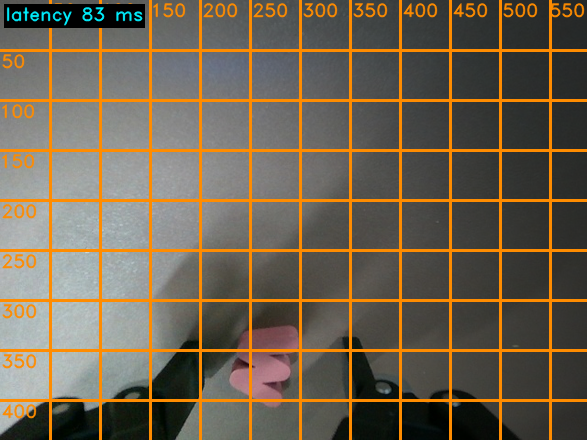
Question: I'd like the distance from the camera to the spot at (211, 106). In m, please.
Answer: 0.126 metres

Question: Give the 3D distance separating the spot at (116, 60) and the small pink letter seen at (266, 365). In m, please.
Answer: 0.126 metres

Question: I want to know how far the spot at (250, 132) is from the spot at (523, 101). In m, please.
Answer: 0.102 metres

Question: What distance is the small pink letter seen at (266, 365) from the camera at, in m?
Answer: 0.144 metres

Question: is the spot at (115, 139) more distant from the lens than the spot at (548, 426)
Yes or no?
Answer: no

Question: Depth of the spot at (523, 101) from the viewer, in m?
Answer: 0.131 metres

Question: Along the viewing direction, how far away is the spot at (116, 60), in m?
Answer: 0.120 metres

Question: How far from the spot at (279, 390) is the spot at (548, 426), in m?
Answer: 0.138 metres

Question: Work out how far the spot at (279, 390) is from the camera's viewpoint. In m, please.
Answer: 0.149 metres

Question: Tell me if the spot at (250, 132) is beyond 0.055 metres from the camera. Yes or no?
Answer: yes

